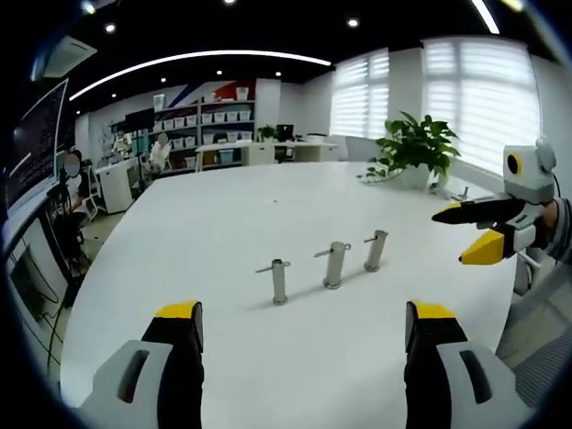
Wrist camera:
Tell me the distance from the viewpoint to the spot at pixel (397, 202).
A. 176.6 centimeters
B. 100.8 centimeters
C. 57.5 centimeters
C
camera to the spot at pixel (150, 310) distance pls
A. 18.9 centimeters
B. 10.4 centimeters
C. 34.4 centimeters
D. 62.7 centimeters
A
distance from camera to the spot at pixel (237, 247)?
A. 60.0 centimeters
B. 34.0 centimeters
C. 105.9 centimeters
B
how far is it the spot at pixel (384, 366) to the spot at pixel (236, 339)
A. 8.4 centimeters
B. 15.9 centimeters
B
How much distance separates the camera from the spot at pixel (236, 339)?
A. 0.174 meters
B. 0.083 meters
A
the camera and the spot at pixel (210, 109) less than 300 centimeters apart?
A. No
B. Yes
A
